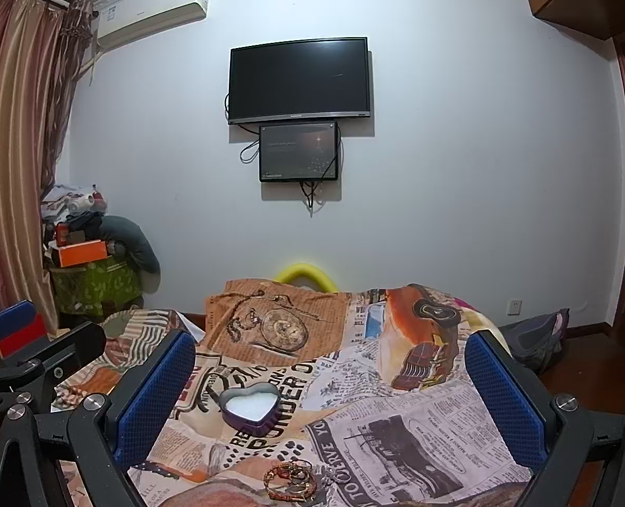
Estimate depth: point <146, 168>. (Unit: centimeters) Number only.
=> 173
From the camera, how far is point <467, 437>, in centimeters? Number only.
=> 37
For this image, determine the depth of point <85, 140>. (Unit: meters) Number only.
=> 1.76
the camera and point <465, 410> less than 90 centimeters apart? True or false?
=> true
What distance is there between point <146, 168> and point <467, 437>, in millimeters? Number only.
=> 1997
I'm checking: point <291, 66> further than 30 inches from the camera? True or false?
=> true
